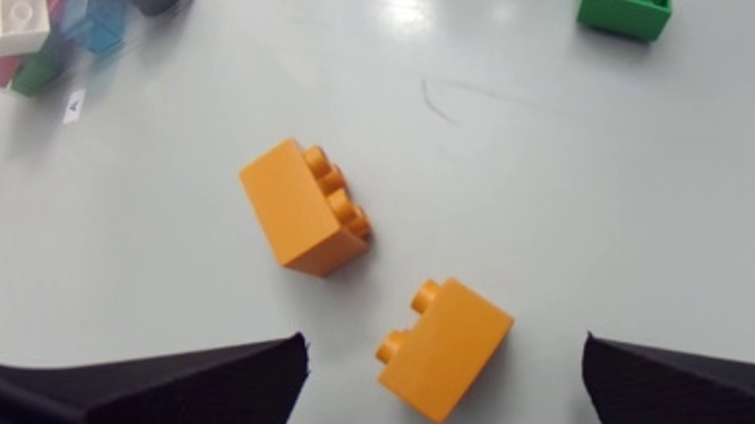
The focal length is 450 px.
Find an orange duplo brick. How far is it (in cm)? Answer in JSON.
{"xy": [433, 355], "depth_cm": 9.8}
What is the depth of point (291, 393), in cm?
9.6
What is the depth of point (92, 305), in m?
0.149
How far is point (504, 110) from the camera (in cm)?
14.8
